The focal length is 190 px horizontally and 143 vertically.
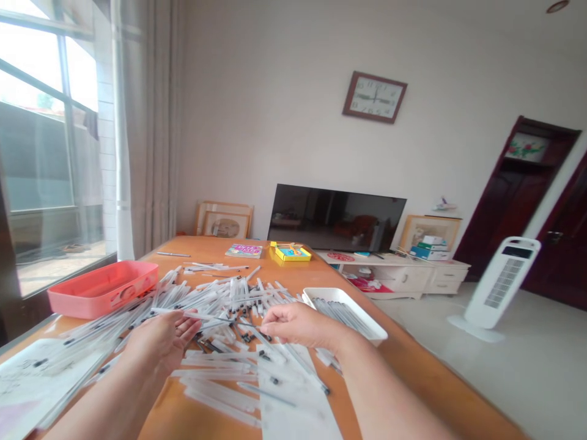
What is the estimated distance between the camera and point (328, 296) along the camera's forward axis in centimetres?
55.5

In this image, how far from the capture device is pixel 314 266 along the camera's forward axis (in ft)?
2.918

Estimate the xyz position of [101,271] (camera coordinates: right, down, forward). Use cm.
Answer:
(-54.1, 19.4, 48.2)

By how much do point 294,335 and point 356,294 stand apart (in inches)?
17.02

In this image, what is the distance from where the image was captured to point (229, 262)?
31.77 inches

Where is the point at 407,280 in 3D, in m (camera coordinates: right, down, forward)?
(1.161, 0.846, 2.149)

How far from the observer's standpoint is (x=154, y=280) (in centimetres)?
52.6

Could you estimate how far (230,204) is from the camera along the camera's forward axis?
177.2cm

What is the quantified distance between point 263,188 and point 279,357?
1.494 meters

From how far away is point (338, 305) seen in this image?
20.33 inches

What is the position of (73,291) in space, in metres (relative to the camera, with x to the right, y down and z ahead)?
(-0.539, 0.234, 0.411)

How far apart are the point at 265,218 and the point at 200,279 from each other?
1.164 m

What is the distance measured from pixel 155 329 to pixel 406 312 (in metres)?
2.370

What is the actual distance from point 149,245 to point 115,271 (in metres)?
0.690

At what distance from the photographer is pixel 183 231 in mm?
1728

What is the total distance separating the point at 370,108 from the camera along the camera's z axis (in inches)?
73.89

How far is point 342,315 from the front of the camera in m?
0.475
